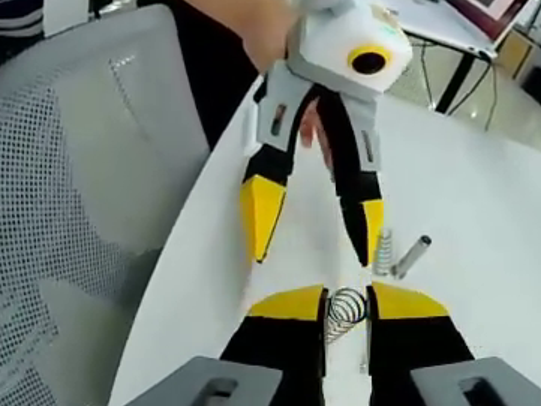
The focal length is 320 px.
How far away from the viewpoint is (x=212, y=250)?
0.279 m

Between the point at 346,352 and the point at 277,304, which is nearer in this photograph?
the point at 277,304

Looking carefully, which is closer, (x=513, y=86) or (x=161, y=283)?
(x=161, y=283)

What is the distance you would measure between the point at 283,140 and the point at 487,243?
308 mm

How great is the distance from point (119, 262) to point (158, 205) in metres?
0.069

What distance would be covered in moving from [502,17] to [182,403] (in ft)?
2.322

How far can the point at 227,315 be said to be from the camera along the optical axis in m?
0.242

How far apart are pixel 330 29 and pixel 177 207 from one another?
22.8cm

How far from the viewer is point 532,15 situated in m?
3.144

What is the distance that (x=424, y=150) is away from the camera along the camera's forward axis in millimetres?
446

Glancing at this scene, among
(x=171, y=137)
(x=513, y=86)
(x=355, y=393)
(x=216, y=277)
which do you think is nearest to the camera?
(x=355, y=393)

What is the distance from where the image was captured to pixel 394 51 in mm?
172

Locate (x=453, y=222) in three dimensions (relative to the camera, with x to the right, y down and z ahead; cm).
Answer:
(22.4, 3.1, 34.9)

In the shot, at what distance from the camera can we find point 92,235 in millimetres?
226

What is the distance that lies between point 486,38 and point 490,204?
1.153 feet

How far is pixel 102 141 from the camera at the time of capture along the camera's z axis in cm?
22.7

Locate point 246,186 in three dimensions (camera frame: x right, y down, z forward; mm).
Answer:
(-14, -10, 191)

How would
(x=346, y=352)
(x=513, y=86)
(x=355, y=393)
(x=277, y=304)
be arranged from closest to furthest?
(x=277, y=304)
(x=355, y=393)
(x=346, y=352)
(x=513, y=86)

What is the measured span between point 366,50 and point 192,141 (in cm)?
22.0

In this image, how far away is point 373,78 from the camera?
0.197 m

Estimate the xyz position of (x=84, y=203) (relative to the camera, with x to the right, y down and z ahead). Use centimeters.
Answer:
(-14.6, 0.6, 21.8)

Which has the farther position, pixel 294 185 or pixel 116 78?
pixel 294 185

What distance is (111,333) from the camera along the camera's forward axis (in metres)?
0.234
